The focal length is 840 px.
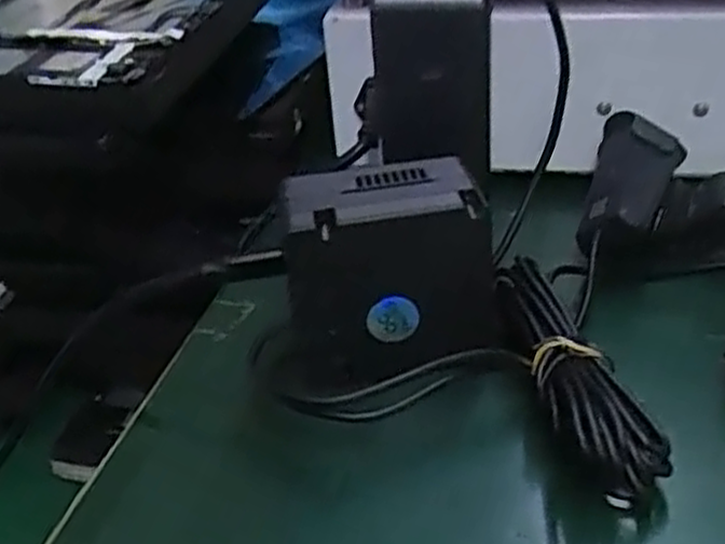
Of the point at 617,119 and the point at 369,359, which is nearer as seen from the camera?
the point at 369,359

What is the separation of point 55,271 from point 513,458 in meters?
0.372

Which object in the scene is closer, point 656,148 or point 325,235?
point 325,235

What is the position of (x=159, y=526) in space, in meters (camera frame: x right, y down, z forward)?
(-0.065, 0.081, 0.272)

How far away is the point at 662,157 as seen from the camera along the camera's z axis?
1.241 ft

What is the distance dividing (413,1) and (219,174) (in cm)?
18.8

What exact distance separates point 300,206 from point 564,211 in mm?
182

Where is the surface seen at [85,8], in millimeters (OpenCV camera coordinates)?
(-173, -165, 537)

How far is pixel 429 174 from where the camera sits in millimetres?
322

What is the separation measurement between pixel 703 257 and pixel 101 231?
1.028ft

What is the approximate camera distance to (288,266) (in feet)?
1.041

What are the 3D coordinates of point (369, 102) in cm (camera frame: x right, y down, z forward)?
(0.4, -8.8, 43.5)

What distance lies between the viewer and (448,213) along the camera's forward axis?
303mm

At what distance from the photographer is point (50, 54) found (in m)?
0.478

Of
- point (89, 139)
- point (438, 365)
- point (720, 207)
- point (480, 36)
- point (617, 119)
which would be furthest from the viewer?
point (89, 139)

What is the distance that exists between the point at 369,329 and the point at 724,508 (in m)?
0.137

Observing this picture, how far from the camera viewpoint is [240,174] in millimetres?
480

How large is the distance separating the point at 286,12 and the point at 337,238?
1.758ft

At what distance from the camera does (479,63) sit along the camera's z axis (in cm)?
33.9

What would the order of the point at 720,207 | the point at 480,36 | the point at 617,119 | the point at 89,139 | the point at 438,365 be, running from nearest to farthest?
the point at 438,365
the point at 480,36
the point at 720,207
the point at 617,119
the point at 89,139

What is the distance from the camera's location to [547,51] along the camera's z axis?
1.275 ft

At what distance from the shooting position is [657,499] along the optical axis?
0.269m

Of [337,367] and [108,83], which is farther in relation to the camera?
[108,83]
